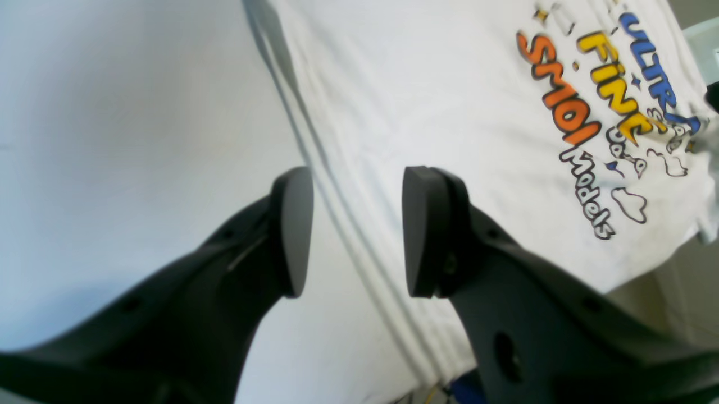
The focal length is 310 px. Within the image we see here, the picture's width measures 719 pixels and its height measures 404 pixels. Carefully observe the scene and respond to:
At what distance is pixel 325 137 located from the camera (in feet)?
0.680

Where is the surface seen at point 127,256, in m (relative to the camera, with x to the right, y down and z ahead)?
(-0.122, 0.026, 0.155)

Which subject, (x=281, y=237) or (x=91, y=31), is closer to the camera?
(x=281, y=237)

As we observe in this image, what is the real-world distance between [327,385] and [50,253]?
0.517 feet

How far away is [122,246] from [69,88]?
88 millimetres

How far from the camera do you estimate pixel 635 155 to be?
34.4cm

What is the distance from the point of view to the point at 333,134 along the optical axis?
0.688 ft

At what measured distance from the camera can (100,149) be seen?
0.520 feet

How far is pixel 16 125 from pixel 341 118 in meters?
0.171

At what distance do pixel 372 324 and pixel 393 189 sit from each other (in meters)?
0.093

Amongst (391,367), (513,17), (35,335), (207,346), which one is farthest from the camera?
(513,17)

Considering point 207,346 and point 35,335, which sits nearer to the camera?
point 207,346

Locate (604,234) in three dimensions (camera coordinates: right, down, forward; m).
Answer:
(0.237, 0.029, 0.300)

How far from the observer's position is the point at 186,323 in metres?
0.061

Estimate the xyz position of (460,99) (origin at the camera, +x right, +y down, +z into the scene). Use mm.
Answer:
(81, -91, 261)

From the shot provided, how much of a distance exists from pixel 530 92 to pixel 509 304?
11.47 inches

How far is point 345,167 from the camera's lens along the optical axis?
0.209 metres

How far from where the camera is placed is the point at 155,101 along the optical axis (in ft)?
0.566

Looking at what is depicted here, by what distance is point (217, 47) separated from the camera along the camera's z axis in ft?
0.627

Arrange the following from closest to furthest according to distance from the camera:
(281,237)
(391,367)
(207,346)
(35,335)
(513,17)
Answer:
(207,346) < (281,237) < (35,335) < (391,367) < (513,17)

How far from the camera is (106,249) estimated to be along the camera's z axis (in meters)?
0.152

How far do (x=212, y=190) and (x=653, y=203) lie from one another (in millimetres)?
444
